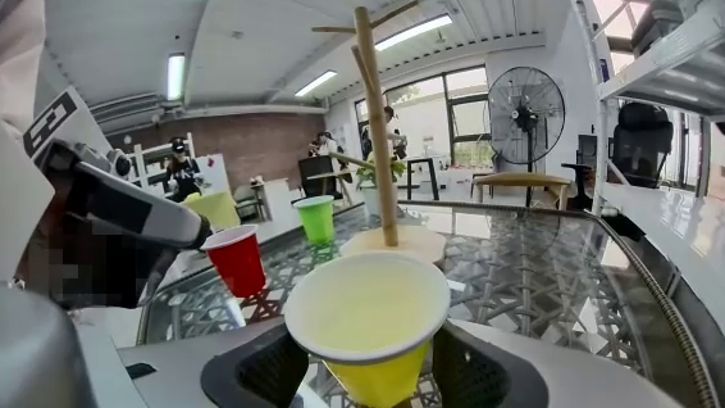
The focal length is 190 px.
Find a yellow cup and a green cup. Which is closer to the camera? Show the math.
Yellow cup: pixel (369, 312), depth ≈ 7.6 cm
Green cup: pixel (315, 209), depth ≈ 31.6 cm
Comparison: 7.6 < 31.6
Answer: yellow cup
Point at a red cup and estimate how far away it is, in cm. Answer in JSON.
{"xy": [233, 250], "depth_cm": 18.5}
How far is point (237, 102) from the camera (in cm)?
358.5
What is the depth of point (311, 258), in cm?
32.0
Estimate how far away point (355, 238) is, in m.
0.321
